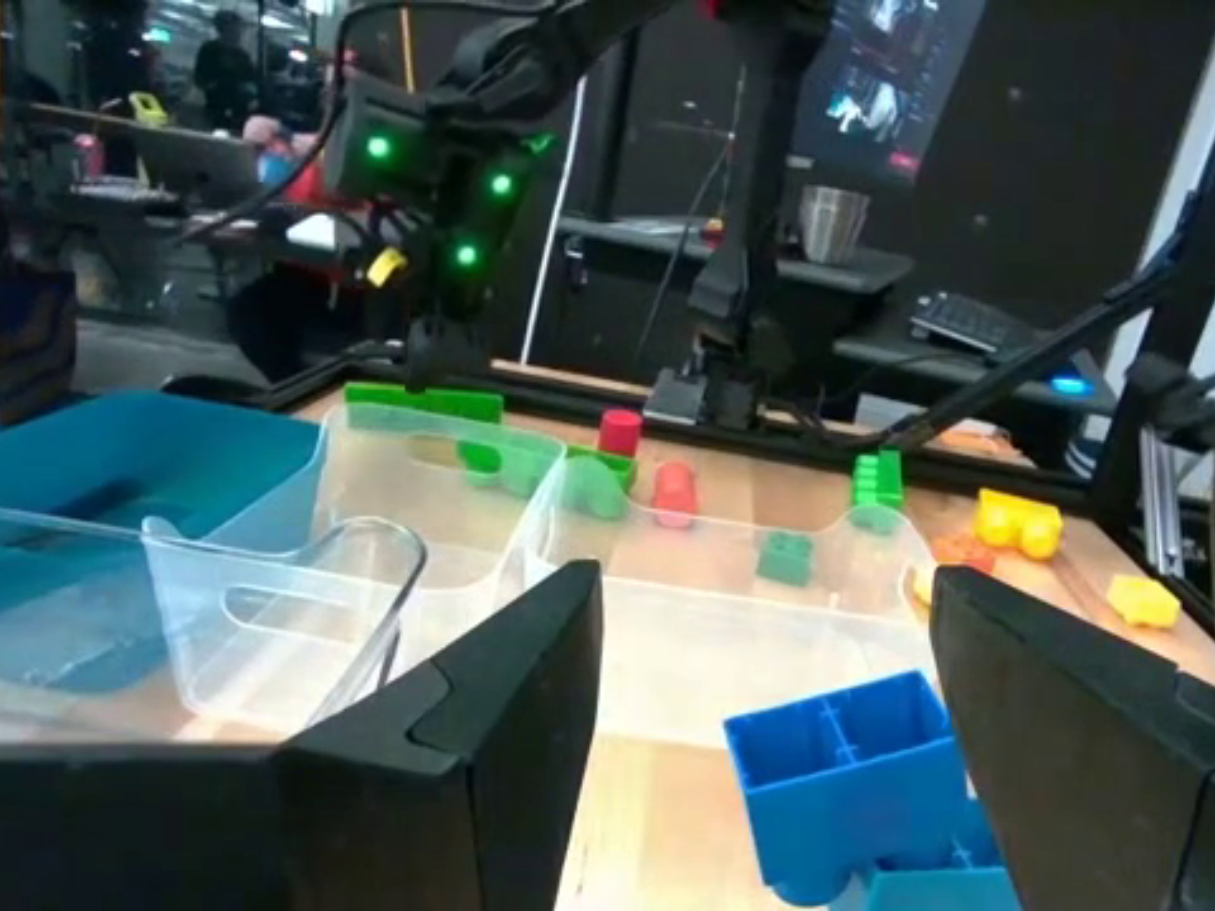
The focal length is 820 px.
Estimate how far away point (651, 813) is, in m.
0.327
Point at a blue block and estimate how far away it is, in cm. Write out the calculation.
Location: (851, 773)
Edges: (830, 695), (874, 864)
Apparent size = sqrt((874 - 830)^2 + (864 - 695)^2) = 175 px
True size: about 5.2 cm
Depth = focal length * true size / apparent size = 820 * 5.2 / 175 = 24.4 cm
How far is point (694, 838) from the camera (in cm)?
31.8
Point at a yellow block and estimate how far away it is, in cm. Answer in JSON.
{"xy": [1142, 603], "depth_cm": 56.7}
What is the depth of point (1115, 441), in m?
0.742
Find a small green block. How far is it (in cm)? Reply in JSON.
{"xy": [788, 547], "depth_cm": 52.3}
